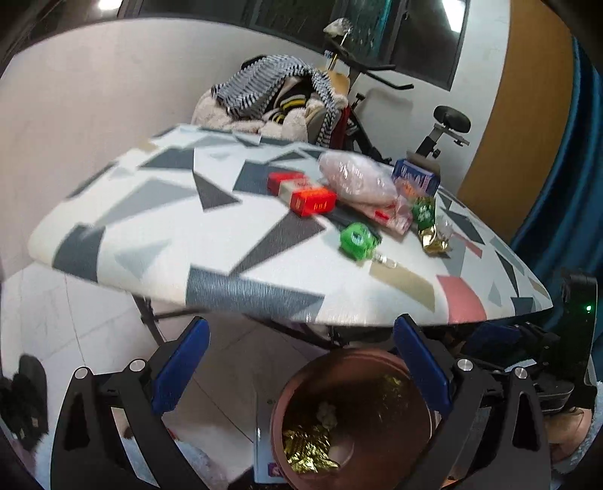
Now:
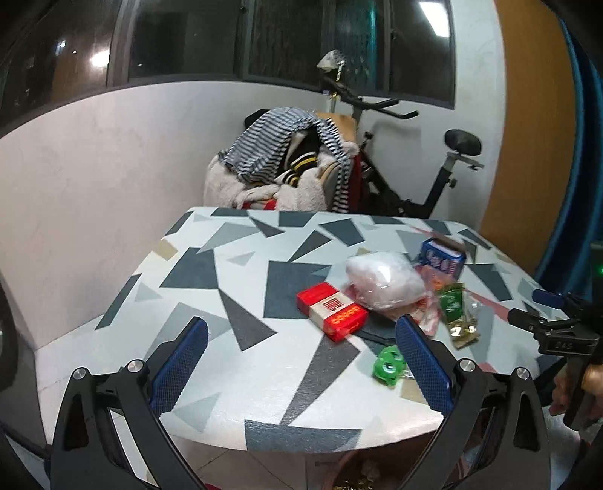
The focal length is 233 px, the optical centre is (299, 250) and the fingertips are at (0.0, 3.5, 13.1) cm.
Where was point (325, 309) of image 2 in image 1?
[294, 185]
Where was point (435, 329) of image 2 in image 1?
[405, 231]
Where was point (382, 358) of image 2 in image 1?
[350, 228]
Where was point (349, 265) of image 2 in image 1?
[322, 156]
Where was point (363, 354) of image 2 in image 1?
[329, 231]
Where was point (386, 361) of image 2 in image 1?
[354, 231]
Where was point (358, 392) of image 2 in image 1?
[322, 261]
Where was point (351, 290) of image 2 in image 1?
[322, 185]
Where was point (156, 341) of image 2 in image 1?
[121, 203]
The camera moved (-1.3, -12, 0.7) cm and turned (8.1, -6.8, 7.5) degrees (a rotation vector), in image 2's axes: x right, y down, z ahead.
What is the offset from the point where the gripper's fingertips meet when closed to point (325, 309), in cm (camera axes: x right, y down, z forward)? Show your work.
Match in image 1: (294, 185)
Lens distortion: small
Corrected for the turn = (294, 185) rotated by (-8.1, 6.8, -7.5) degrees = (315, 219)
Shift in y = 219 - 309 = -90 px
Pixels from centre = 219 - 250 = -31 px
Depth = (focal length × move down - pixels from centre × move ahead) / shift = (233 × (-12) - (-31) × 0.7) / (-90) = (-2796 - (-21.7)) / (-90) = -2774.3 / (-90) = 30.8 cm
Right of the camera ≈ 3.4 cm
Down from the camera ≈ 8.0 cm
Offset = (right, down, depth) - fingertips = (3.4, 8.0, 30.8) - (0.0, 3.5, 13.1) = (3.4, 4.5, 17.7) cm
Would the fingertips close on that exact spot? no
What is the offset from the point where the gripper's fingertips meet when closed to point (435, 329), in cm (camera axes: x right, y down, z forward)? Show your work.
Match in image 1: (405, 231)
Lens distortion: too large to triangulate
Estimated depth ≈ 28.6 cm
Right of the camera ≈ 19.9 cm
Down from the camera ≈ 11.6 cm
Offset = (right, down, depth) - fingertips = (19.9, 11.6, 28.6) - (0.0, 3.5, 13.1) = (19.9, 8.1, 15.5) cm
Would the fingertips close on that exact spot? no
